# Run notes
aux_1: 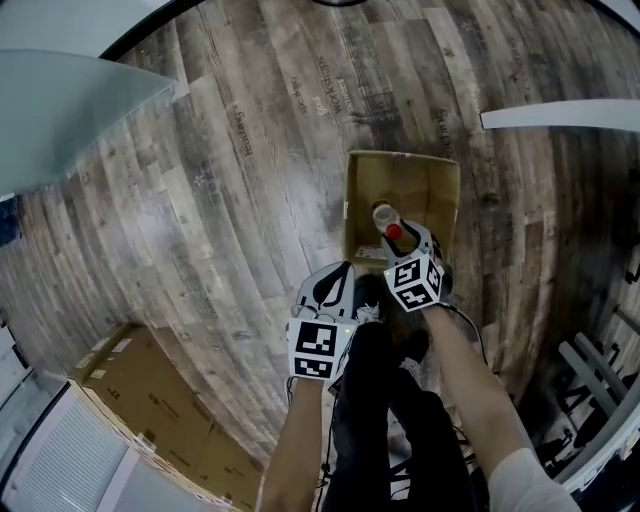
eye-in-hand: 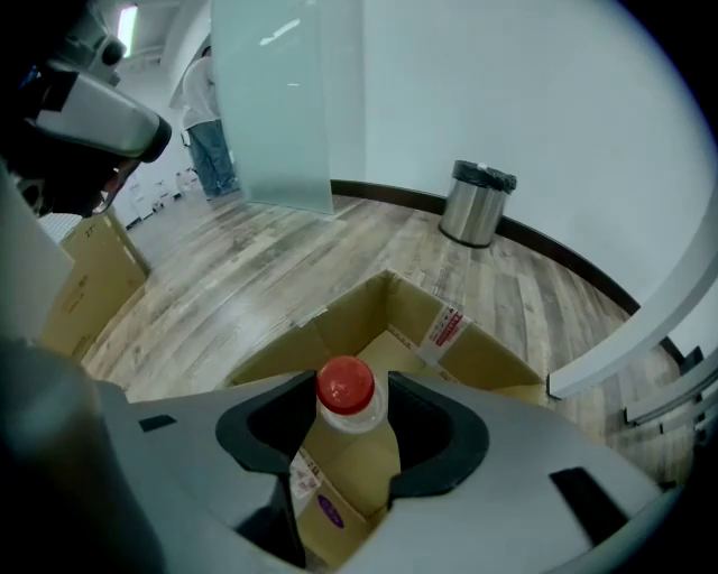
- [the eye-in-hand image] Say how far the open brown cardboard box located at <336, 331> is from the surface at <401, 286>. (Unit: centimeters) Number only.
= 12.1
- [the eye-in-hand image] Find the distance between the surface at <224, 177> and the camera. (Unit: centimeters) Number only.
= 132.9
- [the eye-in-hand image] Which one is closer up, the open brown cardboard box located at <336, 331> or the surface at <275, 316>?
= open brown cardboard box located at <336, 331>
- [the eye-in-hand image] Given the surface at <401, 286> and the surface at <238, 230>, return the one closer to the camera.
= surface at <401, 286>
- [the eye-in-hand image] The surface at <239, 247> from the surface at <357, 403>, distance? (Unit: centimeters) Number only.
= 77.9
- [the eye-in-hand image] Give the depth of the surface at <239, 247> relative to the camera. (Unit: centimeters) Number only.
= 63.0
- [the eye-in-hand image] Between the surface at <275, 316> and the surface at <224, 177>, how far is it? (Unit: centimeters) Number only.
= 195.2
